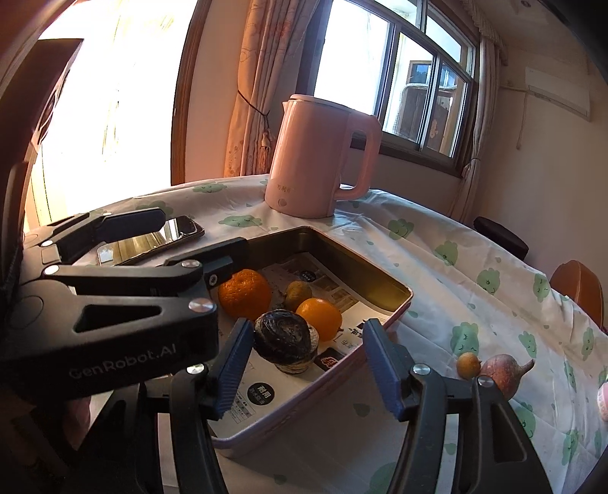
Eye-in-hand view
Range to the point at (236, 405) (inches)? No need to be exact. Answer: About 5 in.
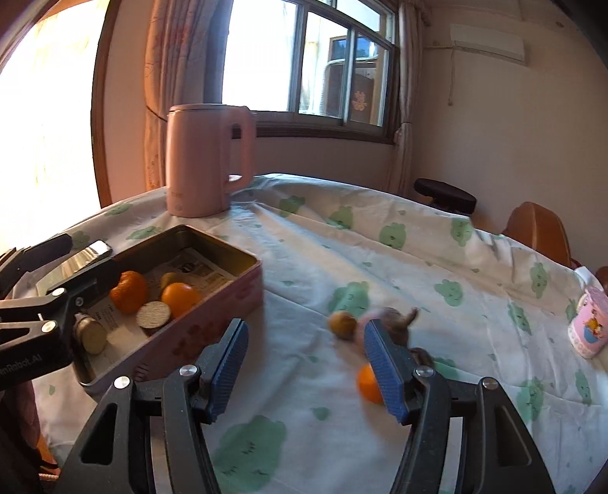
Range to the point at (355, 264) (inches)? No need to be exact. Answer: About 12 in.
